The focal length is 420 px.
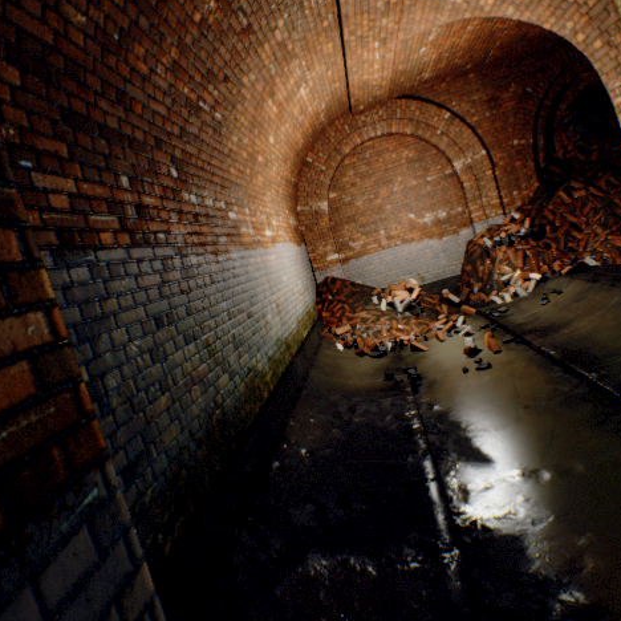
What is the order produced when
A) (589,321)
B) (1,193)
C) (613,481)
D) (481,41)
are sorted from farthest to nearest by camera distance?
(481,41), (589,321), (613,481), (1,193)

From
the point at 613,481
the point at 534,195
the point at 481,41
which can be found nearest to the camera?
the point at 613,481

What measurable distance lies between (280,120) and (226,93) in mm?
2268

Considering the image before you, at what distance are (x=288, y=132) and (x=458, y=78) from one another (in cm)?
450

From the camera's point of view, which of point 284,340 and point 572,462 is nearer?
point 572,462

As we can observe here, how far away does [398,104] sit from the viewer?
9.04 m

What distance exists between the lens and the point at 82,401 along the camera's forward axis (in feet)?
3.40

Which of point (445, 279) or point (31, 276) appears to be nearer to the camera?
point (31, 276)

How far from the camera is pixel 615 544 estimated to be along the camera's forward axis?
2.35m

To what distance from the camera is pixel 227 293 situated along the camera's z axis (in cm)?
414

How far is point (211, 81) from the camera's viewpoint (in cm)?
402

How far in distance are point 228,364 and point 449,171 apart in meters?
7.97

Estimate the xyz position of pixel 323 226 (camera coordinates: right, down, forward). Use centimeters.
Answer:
(32, -202, 990)

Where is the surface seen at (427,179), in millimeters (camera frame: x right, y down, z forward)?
(2785, -3103, 9678)

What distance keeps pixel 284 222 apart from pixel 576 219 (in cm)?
572

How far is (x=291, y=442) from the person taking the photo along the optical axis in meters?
3.95

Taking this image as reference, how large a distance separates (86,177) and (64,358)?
5.67ft

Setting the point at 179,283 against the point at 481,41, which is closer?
the point at 179,283

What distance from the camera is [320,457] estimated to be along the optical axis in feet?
12.5

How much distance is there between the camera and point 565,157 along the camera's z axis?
9.05 meters

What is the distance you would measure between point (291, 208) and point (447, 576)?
7.53 m

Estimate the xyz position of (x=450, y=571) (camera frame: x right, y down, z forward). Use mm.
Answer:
(775, 1418, 2395)

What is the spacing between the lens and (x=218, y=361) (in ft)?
11.7
